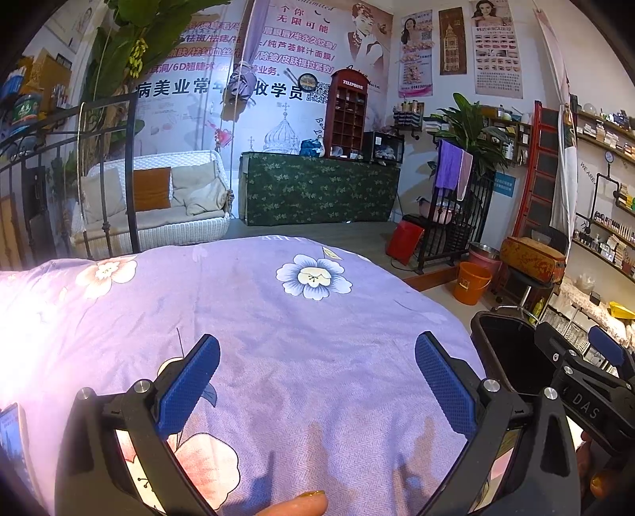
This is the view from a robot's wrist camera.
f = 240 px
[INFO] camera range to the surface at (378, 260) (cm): 187
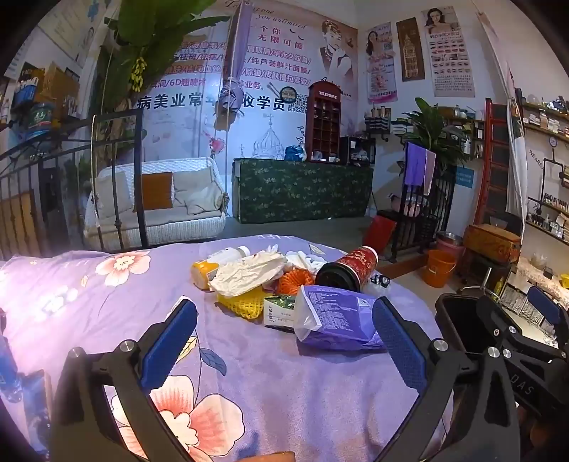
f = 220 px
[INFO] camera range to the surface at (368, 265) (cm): 42
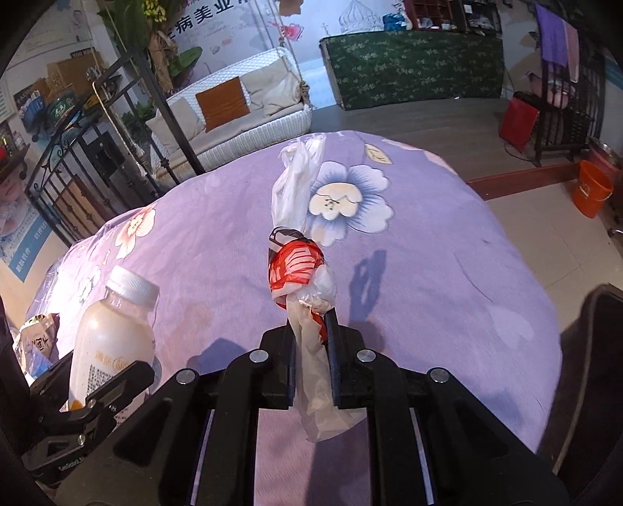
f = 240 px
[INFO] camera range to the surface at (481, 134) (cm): 117
